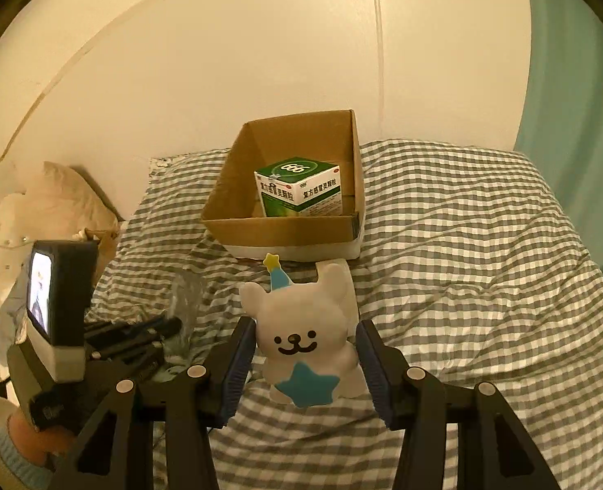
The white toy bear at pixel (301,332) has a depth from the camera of 0.11 m.
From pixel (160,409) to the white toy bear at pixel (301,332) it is 0.07 m.
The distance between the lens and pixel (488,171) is 0.37 m.
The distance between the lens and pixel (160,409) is 0.06 m.
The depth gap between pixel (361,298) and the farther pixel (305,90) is 0.12 m.
